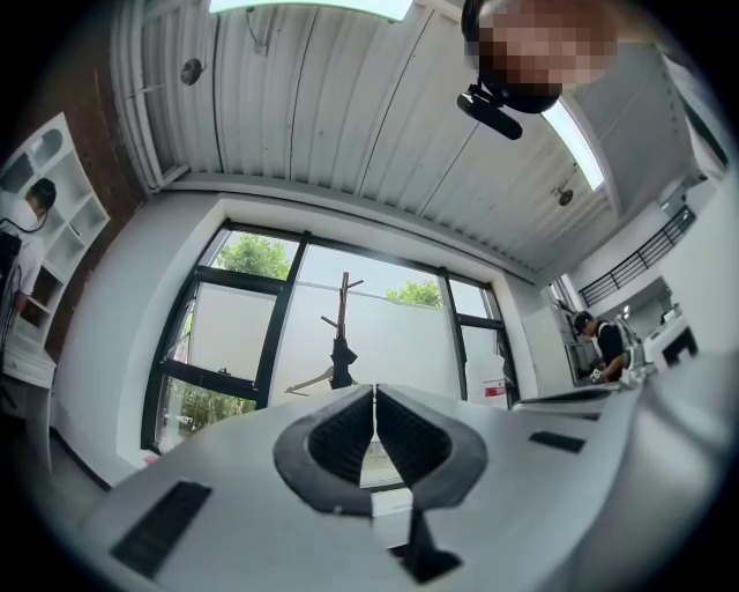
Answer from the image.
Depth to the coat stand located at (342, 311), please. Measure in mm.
Close to 818 millimeters.
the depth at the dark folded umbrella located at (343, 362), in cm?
Roughly 65.1 centimeters from the viewpoint.
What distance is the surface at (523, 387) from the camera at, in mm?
1484 millimeters from the camera.
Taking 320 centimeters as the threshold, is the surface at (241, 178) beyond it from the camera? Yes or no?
no
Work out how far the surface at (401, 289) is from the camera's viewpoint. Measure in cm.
The camera is 183.7 centimeters from the surface at (401, 289).
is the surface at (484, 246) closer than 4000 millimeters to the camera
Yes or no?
yes
